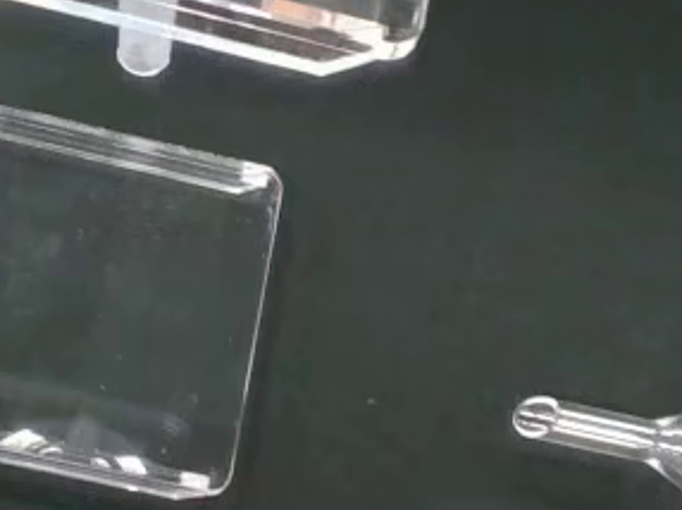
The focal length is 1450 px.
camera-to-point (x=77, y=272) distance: 38.2 centimetres.
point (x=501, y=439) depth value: 38.9 centimetres.
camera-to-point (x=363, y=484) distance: 37.5 centimetres.
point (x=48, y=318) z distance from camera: 37.4 centimetres.
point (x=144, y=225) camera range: 39.2 centimetres.
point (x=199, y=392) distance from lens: 37.5 centimetres.
